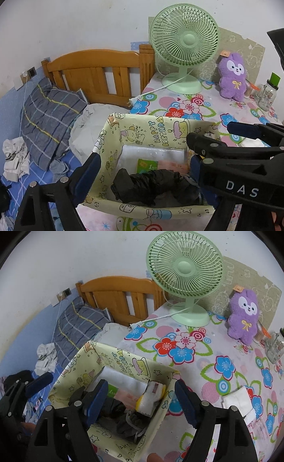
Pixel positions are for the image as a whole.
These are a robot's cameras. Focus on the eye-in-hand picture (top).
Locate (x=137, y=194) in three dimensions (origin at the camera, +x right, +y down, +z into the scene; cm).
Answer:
(-0.6, 10.6, 14.1)

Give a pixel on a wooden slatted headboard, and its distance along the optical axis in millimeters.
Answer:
(99, 70), 673 millimeters

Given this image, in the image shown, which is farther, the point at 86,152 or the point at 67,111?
the point at 67,111

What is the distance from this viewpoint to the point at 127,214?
99mm

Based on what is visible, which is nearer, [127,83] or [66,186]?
[66,186]

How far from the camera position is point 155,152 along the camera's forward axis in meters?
0.255

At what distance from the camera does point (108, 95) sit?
78.4 centimetres

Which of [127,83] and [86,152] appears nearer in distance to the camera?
[86,152]

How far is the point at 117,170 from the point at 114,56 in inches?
21.86

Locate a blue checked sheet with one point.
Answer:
[37,177]

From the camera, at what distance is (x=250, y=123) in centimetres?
31.4

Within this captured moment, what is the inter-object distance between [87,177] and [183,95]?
0.426m

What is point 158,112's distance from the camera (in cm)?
36.7

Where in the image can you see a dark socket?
(31,72)

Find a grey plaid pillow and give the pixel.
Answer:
[49,117]

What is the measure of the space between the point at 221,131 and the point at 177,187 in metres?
0.232

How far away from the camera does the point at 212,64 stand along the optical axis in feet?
1.601

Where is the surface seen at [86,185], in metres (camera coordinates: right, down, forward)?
(-0.043, 0.054, 0.078)

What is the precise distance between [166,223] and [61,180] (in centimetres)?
19.2

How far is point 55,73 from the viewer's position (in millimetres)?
783

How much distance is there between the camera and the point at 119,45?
56.4cm
